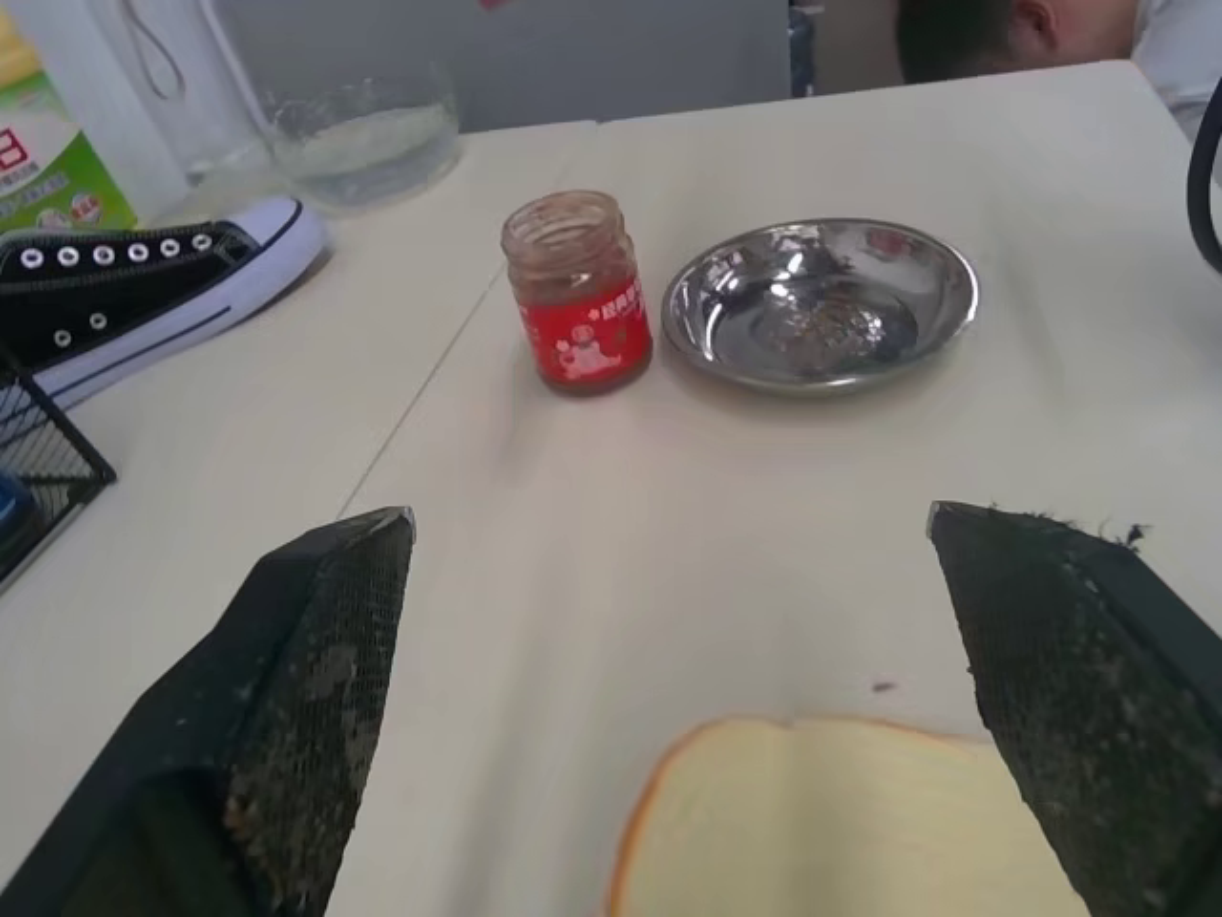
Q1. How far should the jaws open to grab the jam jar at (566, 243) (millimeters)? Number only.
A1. 52

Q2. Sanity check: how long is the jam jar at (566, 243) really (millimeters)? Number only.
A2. 90

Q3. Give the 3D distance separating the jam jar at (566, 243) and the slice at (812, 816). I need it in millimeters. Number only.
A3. 229

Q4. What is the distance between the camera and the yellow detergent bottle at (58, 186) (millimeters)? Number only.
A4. 497

